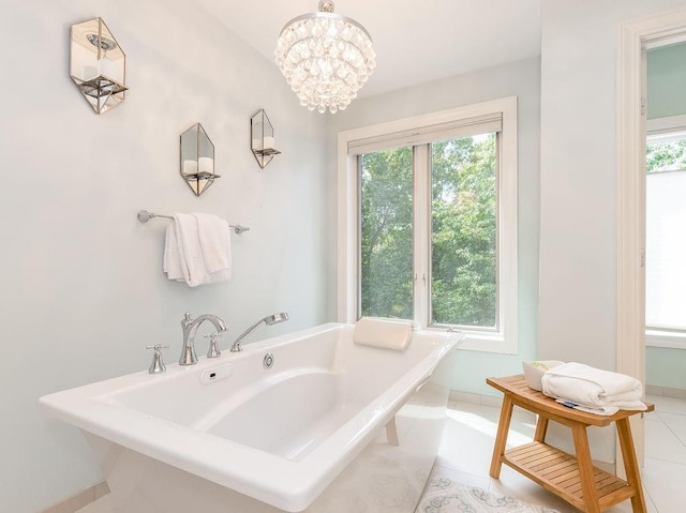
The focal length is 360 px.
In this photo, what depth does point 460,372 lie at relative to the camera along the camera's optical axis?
2.75 metres

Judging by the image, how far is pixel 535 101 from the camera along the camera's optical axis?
251cm

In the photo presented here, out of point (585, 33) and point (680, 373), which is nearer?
point (585, 33)

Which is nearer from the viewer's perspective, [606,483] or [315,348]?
[606,483]

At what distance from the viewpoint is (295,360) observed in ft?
6.70

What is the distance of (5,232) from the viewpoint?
1280 mm

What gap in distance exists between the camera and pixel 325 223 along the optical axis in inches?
127

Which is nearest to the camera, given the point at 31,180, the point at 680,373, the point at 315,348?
the point at 31,180

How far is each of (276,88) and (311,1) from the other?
74cm

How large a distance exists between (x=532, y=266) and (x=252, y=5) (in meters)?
2.41

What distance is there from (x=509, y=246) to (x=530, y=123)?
2.87 ft

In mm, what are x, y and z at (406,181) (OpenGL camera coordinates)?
(546, 643, -3066)

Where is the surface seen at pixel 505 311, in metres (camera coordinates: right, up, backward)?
(1.16, -0.39, -2.57)

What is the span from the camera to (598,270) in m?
1.81

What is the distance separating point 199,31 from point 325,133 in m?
1.39

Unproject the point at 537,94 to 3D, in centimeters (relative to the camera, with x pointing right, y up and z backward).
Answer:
(136, 113, -250)

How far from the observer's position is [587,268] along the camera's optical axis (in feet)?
6.02

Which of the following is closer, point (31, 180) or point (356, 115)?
point (31, 180)

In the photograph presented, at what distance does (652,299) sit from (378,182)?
2.44m

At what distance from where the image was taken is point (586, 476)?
1384mm

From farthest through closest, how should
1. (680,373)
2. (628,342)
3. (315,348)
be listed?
(680,373)
(315,348)
(628,342)

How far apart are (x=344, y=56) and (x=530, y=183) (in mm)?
1694

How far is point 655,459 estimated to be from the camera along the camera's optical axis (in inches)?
75.7
